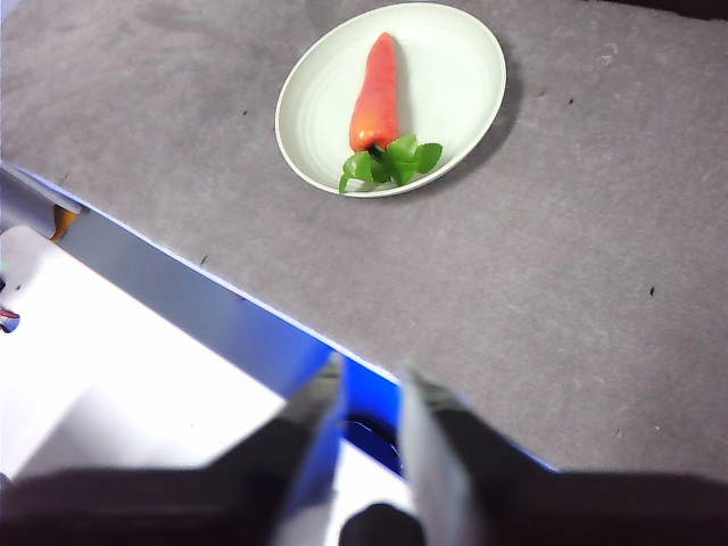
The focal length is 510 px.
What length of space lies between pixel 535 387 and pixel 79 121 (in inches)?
21.62

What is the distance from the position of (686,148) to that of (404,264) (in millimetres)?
214

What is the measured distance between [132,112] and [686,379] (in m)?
0.559

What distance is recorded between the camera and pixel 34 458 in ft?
1.353

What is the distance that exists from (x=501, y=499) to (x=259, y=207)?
417mm

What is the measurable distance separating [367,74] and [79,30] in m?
0.441

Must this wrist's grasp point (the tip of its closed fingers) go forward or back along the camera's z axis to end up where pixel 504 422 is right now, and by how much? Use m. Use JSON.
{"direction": "forward", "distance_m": 0.193}

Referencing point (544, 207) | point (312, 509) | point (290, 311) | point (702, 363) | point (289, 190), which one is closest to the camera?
point (312, 509)

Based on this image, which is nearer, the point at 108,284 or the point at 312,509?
the point at 312,509

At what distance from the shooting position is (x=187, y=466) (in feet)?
1.199

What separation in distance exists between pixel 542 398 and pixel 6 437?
0.430 m

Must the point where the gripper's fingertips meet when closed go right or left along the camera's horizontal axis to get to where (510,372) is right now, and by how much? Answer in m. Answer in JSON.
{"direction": "right", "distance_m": 0.090}

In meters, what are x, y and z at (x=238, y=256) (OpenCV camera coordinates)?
(-0.115, -0.013, 0.438)

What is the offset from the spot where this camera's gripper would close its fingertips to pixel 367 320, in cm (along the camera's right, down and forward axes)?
(-0.4, 1.1, 24.8)

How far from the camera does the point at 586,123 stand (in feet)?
1.285

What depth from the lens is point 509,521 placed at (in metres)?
0.059

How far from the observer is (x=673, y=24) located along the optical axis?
402mm

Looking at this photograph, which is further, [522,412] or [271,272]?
[271,272]

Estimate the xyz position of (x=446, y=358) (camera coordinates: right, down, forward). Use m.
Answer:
(0.050, 0.060, 0.353)

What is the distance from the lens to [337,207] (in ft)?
1.410

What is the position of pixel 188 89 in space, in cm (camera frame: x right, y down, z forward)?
(-19.4, -19.1, 54.1)

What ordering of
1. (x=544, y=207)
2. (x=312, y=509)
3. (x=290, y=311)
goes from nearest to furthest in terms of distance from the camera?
(x=312, y=509), (x=544, y=207), (x=290, y=311)

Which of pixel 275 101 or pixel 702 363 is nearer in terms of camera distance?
pixel 702 363

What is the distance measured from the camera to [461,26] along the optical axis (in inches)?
17.24

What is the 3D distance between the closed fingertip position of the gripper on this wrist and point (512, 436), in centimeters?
22.1

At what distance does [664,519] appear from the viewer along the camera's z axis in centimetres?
5.3

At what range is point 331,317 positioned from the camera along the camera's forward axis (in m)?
0.390
